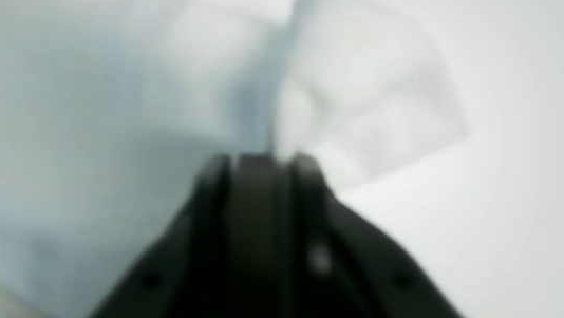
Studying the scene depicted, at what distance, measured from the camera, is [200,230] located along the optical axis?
3.72 inches

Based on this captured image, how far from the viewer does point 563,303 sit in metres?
0.180

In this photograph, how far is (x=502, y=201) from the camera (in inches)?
6.84

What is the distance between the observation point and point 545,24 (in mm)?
165
